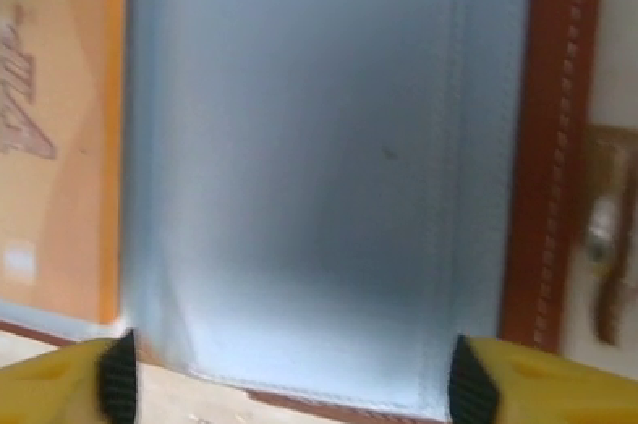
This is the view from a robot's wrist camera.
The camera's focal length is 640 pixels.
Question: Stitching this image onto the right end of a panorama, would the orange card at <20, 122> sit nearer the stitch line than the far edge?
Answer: yes

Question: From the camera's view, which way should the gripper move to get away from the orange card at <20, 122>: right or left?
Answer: right

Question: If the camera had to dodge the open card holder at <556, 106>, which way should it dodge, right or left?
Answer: left

